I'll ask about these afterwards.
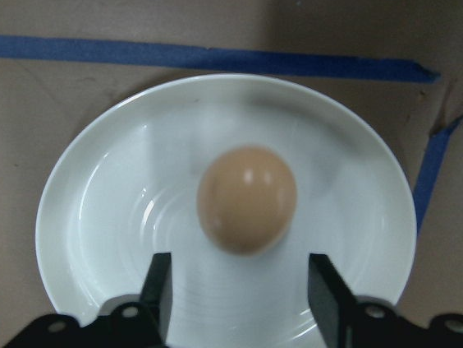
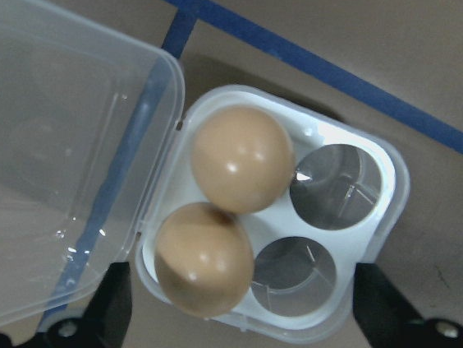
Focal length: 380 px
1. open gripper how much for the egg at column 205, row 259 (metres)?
0.044 meters
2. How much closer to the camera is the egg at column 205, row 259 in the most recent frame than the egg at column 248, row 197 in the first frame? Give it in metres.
0.037 meters
